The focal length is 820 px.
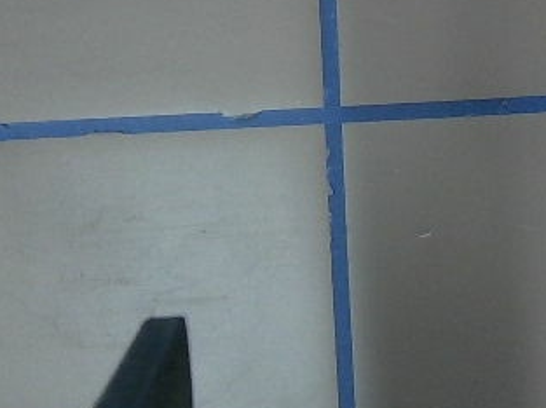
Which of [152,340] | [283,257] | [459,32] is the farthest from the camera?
[283,257]

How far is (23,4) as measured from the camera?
48.0cm

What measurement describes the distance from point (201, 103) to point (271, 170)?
2.19 inches

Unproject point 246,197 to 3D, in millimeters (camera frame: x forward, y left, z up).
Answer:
(483, 15, 4)

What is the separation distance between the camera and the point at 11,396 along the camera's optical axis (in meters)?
0.516

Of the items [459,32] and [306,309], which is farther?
[306,309]

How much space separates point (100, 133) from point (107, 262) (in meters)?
0.076

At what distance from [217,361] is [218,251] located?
0.066 metres

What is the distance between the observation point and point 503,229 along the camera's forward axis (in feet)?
1.542

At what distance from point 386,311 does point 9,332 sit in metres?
0.222

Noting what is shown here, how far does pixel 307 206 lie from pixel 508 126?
4.97 inches

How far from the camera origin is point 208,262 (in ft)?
1.613

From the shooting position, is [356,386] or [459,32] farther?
[356,386]

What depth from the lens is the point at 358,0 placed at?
0.460 meters

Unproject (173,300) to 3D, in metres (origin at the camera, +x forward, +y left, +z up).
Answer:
(0.497, 0.057, -0.056)

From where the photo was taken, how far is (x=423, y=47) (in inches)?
18.09

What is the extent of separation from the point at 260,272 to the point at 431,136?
12.8 centimetres

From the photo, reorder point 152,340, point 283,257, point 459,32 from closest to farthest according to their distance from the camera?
point 152,340 < point 459,32 < point 283,257

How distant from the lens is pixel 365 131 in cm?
47.0

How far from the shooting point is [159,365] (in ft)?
0.432

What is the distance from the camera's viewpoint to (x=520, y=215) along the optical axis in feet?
1.534

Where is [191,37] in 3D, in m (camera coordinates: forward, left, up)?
(0.473, 0.047, 0.096)
